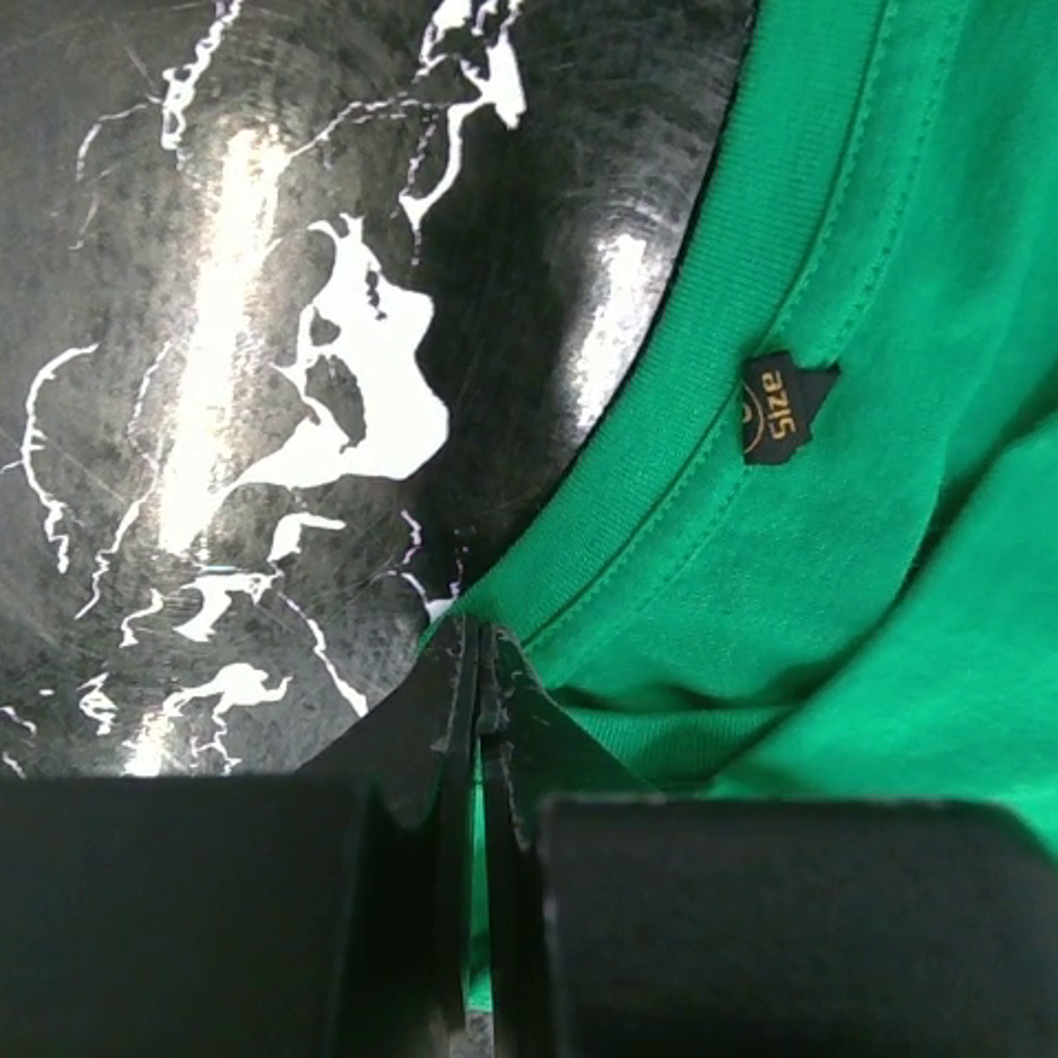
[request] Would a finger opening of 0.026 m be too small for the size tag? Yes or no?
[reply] no
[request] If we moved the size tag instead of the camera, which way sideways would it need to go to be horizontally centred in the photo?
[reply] left
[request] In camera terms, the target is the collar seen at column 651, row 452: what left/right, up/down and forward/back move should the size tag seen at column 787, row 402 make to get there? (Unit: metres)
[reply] left by 0.019, down by 0.007, forward by 0.007
